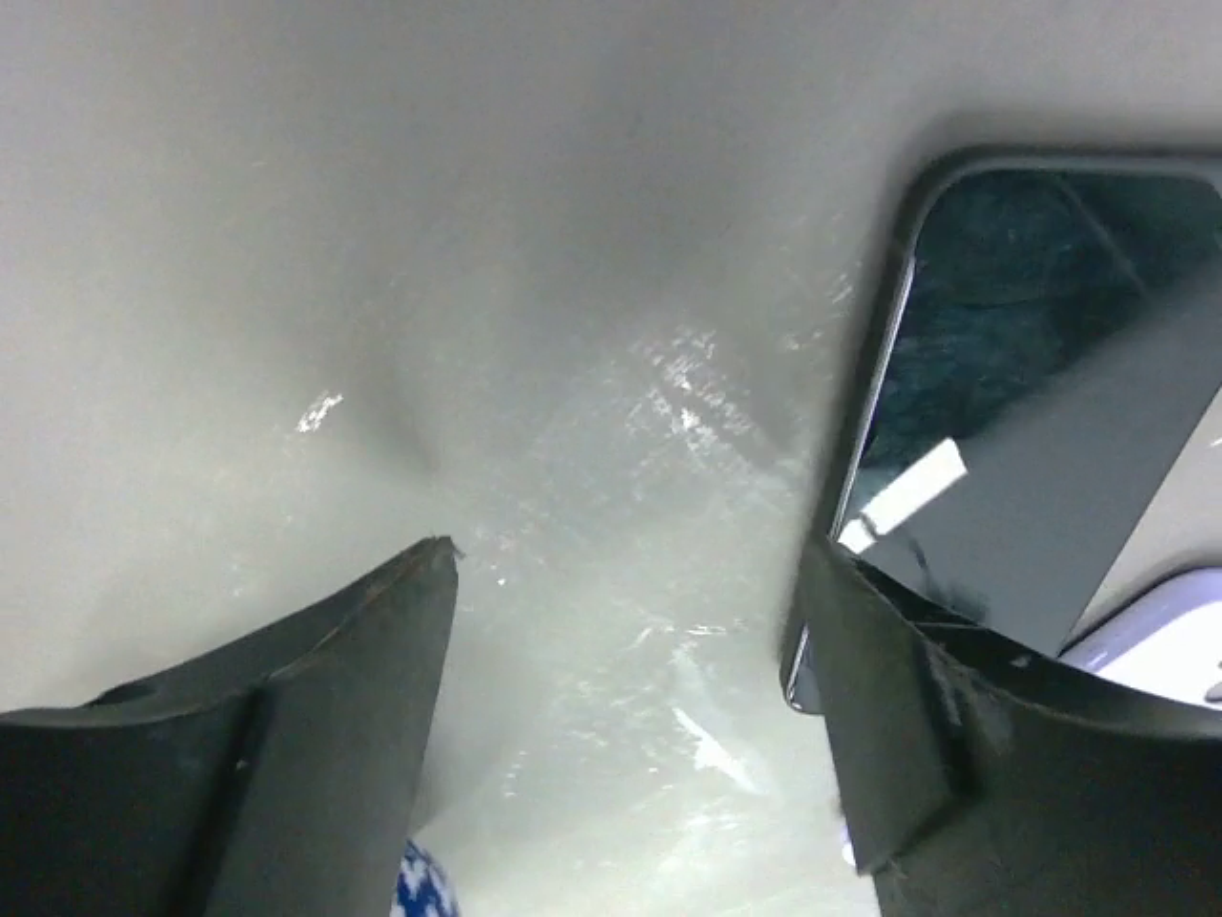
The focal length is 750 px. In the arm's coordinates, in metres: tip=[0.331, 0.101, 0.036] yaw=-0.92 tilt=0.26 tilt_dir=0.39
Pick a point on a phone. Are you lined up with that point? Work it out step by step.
Phone: pixel (1037, 377)
Going straight down, the gripper lands at: (620, 494)
Offset right in the picture ≈ 0.084 m
Offset up in the picture ≈ 0.028 m
Picture right, in the arm's axes = (cos(yaw), sin(yaw)) = (cos(-0.92), sin(-0.92)) = (0.606, -0.796)
Picture up, in the arm's axes = (-sin(yaw), cos(yaw)) = (0.796, 0.606)
Move = offset right · picture right + offset up · picture up = 0.084 · (0.606, -0.796) + 0.028 · (0.796, 0.606) = (0.073, -0.050) m
Target = tip + move = (0.331, 0.101) + (0.073, -0.050) = (0.404, 0.051) m
Distance to move = √(0.073² + (-0.050)²) = 0.088 m
Lined up (within 0.02 m)? 0.088 ≥ 0.02, so no
